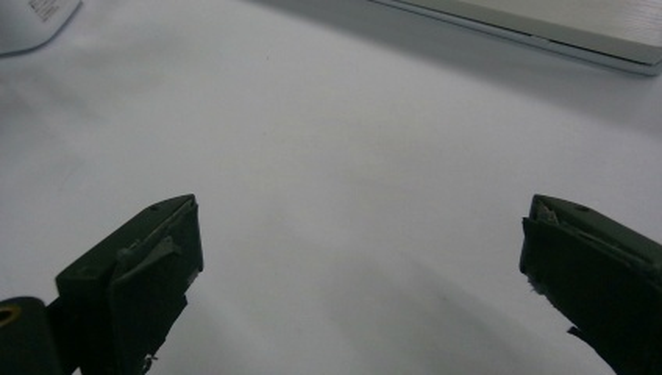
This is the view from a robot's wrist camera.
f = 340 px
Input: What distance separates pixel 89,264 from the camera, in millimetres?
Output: 60
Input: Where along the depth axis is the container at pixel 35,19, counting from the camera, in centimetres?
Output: 29.0
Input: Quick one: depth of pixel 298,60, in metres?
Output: 0.231
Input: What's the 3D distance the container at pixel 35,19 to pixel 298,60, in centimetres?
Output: 24.5
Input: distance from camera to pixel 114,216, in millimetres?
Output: 175
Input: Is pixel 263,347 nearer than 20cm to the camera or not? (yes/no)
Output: Yes
